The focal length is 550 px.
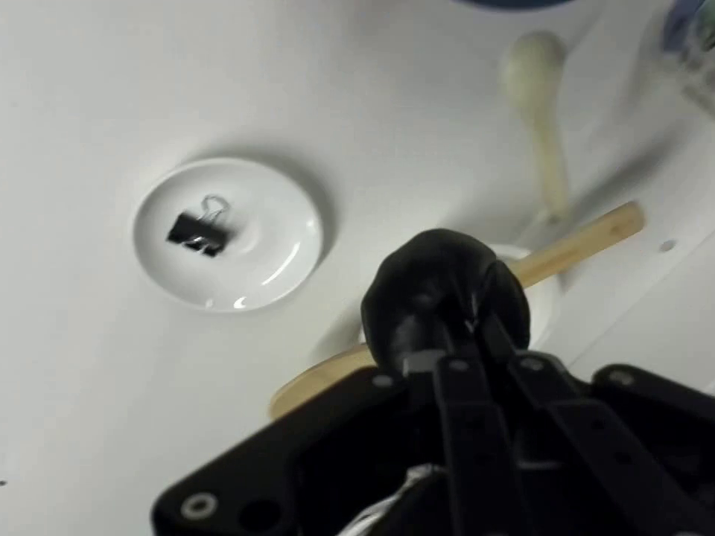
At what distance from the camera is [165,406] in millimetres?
480

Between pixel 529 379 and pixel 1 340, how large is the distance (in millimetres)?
401

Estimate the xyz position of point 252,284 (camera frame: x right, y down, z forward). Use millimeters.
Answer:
(-78, 12, 406)

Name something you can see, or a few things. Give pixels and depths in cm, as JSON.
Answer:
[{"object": "small black binder clip", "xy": [197, 236], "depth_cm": 36.6}, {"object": "wooden utensil", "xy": [573, 245], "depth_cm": 39.2}, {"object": "white side plate", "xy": [273, 216], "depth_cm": 37.6}]

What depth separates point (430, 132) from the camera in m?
0.365

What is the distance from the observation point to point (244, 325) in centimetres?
44.0

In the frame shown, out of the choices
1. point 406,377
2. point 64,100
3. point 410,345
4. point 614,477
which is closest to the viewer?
point 614,477

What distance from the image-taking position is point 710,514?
0.242ft

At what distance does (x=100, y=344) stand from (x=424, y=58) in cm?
31.2

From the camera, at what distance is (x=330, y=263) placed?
418 millimetres

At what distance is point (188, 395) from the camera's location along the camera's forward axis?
1.568 feet

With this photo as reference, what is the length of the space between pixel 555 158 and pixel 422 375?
322 millimetres

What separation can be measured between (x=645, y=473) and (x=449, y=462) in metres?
0.030

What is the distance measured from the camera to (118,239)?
1.193ft

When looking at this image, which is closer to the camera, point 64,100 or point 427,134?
point 64,100

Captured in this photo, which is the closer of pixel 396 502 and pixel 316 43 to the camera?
pixel 396 502

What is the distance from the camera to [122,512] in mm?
572

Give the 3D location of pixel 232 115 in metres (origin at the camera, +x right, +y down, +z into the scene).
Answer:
(-0.074, -0.091, 0.327)
